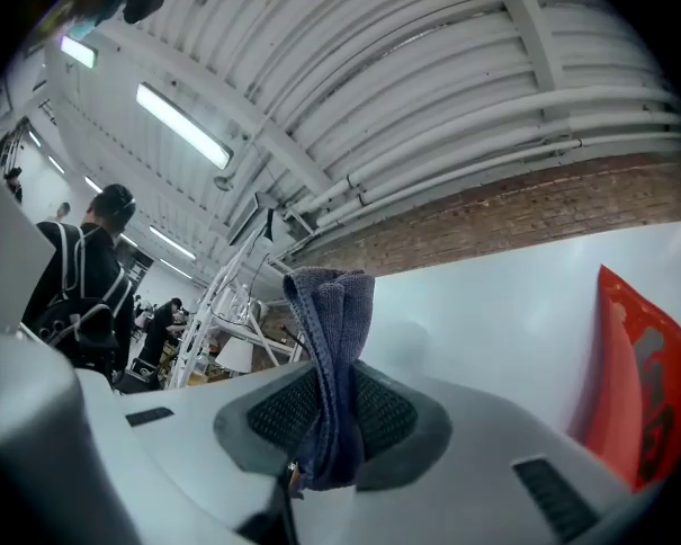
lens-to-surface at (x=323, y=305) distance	0.10 metres
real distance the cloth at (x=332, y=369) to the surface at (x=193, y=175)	2.81 metres
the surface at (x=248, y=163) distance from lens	1.48 metres
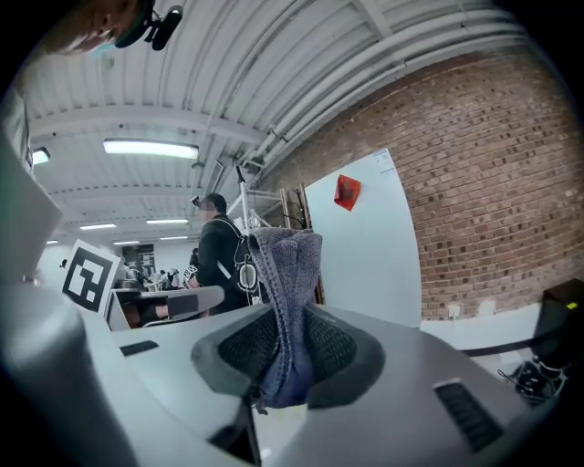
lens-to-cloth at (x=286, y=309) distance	0.09 metres
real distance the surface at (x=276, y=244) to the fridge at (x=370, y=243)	0.62 metres
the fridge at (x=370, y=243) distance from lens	0.59 metres
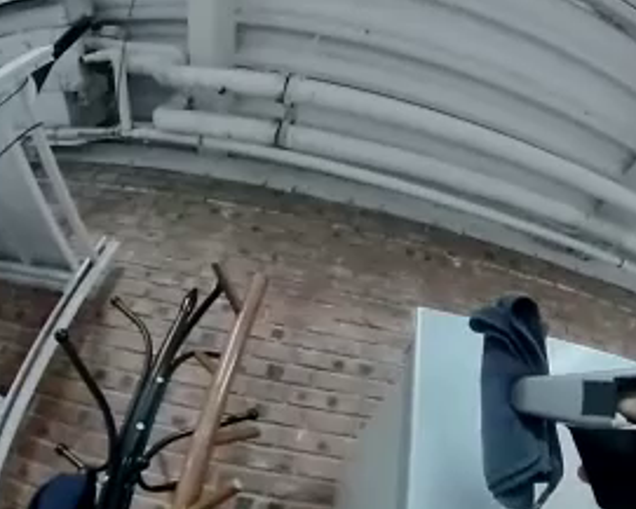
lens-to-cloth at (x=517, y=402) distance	0.19 metres
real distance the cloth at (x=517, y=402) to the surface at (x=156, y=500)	0.83 metres
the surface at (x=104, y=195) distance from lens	1.40 metres
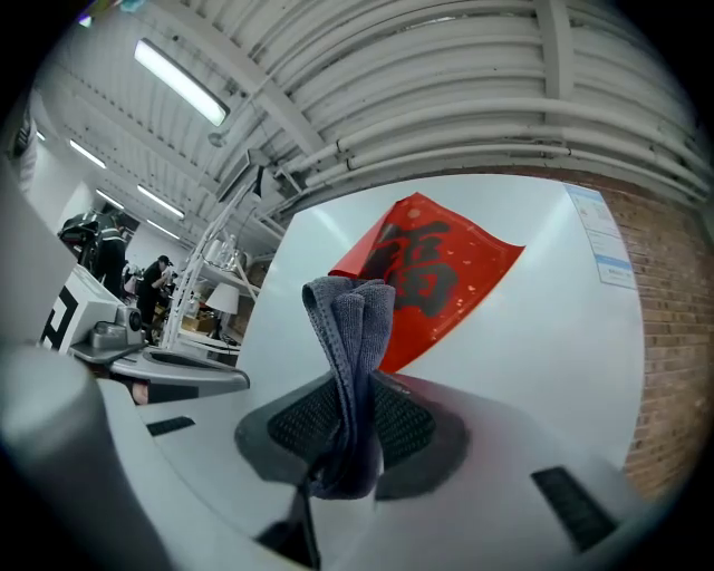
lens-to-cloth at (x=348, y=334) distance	0.10 metres
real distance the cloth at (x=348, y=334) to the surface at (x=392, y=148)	1.28 metres
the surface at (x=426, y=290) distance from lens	0.13 metres
